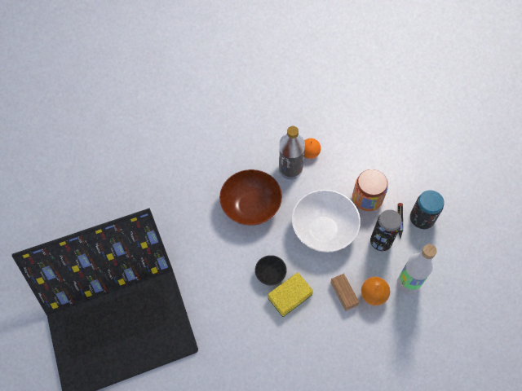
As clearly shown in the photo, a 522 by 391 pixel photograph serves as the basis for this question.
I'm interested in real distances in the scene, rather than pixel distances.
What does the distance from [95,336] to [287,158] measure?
0.675m

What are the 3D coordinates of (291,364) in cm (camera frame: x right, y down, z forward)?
(7.5, 41.5, 139.3)

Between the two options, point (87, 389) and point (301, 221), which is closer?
point (87, 389)

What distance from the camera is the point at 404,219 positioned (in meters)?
1.568

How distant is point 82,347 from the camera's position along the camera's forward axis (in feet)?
4.624

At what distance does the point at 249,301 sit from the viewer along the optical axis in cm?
146.8

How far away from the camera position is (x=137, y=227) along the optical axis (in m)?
1.396

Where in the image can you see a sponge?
(290, 294)

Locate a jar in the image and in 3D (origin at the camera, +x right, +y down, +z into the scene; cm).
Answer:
(426,209), at (42.7, 3.7, 146.1)

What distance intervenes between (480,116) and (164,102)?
0.970 meters

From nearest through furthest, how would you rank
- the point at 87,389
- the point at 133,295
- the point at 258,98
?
the point at 87,389 → the point at 133,295 → the point at 258,98

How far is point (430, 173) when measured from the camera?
1.634 metres

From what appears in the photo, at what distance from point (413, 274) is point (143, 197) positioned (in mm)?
767

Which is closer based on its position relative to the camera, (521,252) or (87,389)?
(87,389)

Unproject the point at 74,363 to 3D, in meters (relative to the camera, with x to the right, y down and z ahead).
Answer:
(-0.457, 0.413, 1.391)

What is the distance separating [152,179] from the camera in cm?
164.1

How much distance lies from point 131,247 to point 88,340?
0.838 feet

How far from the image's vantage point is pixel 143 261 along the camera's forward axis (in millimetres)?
1454

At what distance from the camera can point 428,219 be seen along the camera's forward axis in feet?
4.895
